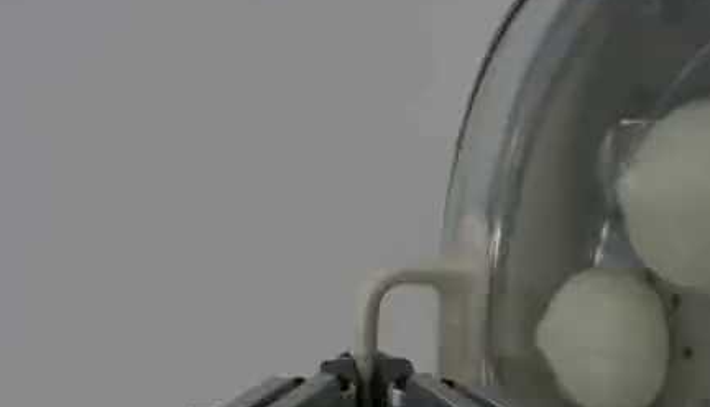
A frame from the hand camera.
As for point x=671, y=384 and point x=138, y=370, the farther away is point x=138, y=370.
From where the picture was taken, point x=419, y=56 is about 48.0 centimetres away.
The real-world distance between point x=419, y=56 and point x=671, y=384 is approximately 32.4 centimetres.
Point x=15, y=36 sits 45.9 centimetres from the camera.
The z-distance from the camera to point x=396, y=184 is 49.8 centimetres.
